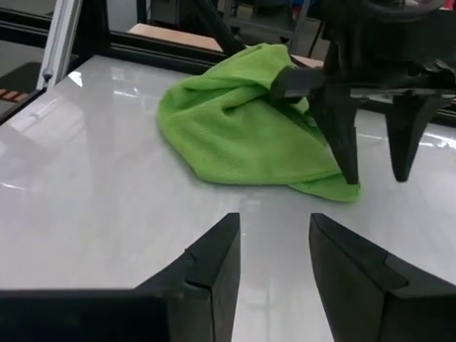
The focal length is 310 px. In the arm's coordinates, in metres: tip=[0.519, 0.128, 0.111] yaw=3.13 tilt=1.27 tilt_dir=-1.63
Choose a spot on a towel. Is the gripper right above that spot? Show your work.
Towel: pixel (236, 119)
Spot straight below the gripper: below the image
Gap right in the image ≈ -0.013 m
Gap up in the image ≈ 0.196 m
Image right, in the arm's axes = (cos(yaw), sin(yaw)) = (cos(3.13), sin(3.13)) = (-1.000, 0.012)
Image up, in the arm's axes = (-sin(yaw), cos(yaw)) = (-0.012, -1.000)
Move = gap right × image right + gap up × image up = -0.013 × (-1.000, 0.012) + 0.196 × (-0.012, -1.000) = (0.011, -0.196) m
Goal = tip + move = (0.519, 0.128) + (0.011, -0.196) = (0.530, -0.068) m
Distance to move = √(0.011² + (-0.196)²) = 0.196 m
Lined up (within 0.02 m)? 0.196 ≥ 0.02, so no
